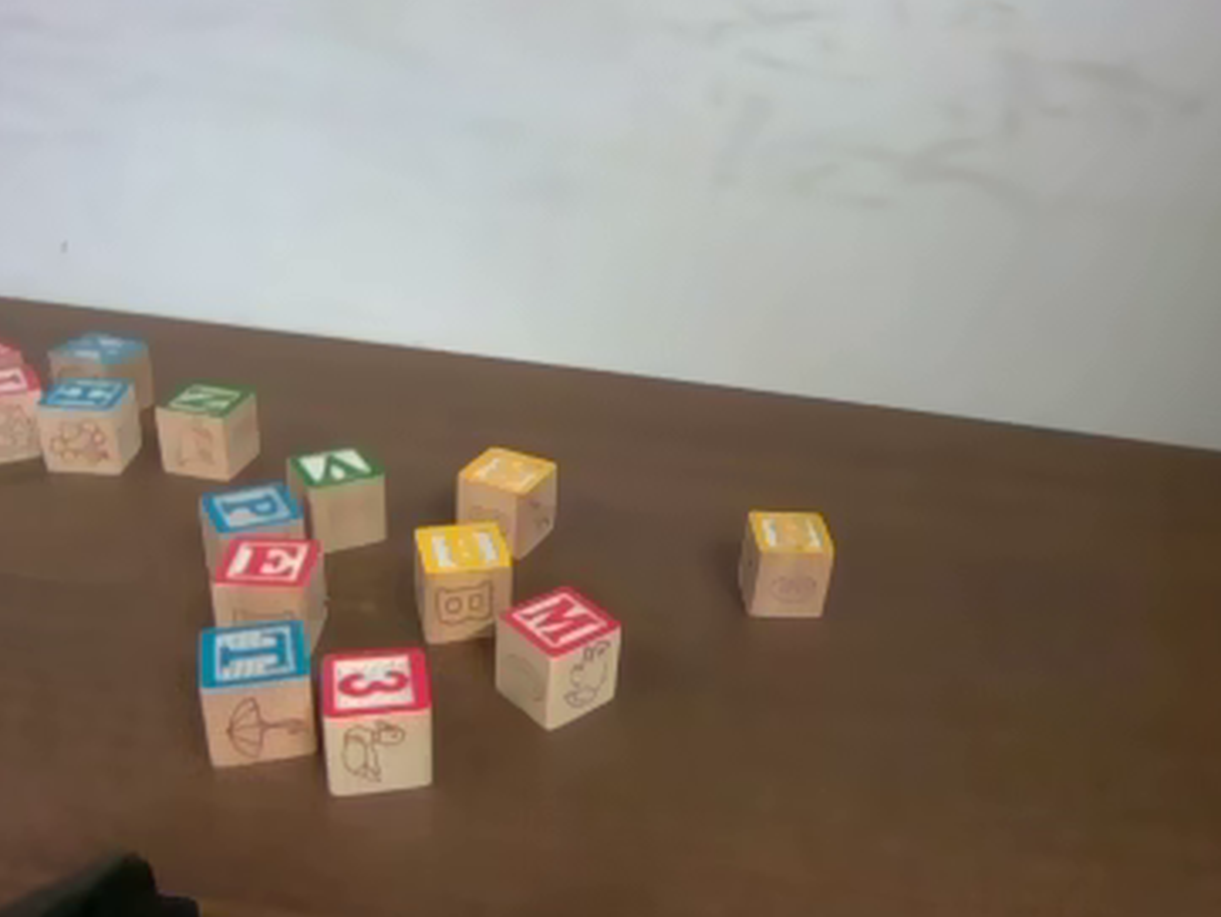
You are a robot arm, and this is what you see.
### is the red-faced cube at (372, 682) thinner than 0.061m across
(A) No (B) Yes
B

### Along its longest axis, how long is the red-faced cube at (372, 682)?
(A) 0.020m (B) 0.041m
B

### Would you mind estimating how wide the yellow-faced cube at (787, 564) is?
0.034m.

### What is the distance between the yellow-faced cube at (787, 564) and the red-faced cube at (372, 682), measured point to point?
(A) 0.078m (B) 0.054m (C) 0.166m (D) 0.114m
C

